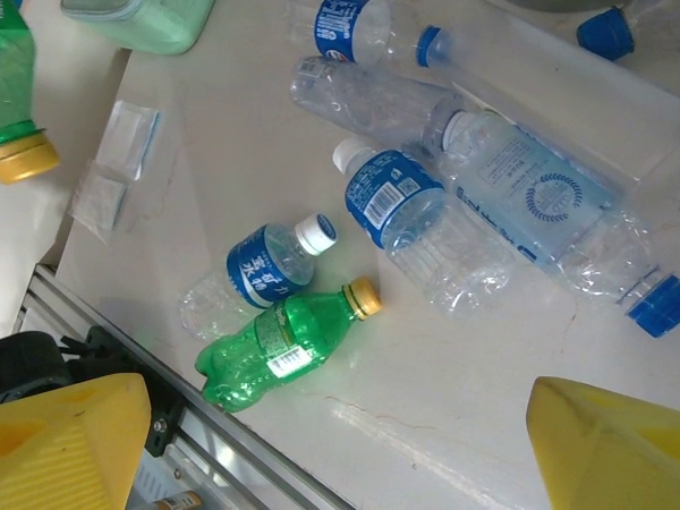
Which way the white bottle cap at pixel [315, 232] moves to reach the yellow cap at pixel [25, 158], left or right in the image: left.
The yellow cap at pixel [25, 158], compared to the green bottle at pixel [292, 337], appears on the left side in the image.
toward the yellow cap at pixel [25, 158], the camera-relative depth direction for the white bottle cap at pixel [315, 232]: closer
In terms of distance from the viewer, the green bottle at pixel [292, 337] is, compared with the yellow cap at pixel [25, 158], farther.
